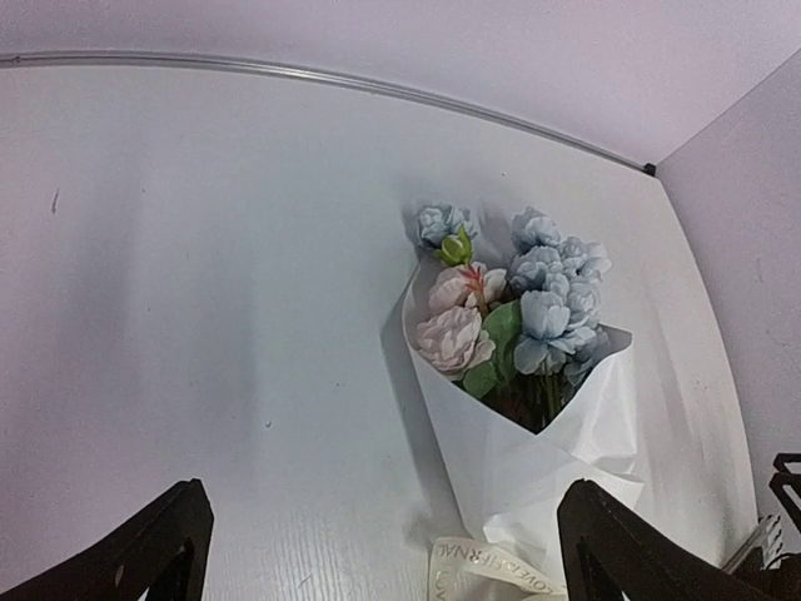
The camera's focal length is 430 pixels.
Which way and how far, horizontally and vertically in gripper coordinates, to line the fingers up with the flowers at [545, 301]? right: 11.6cm and down: 5.0cm
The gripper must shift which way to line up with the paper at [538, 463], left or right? right
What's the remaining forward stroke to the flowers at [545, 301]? approx. 21.2cm
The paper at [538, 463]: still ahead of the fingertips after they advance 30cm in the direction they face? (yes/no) no
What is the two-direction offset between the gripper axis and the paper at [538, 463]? right: 9.8cm and down: 12.5cm
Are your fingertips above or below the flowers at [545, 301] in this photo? below
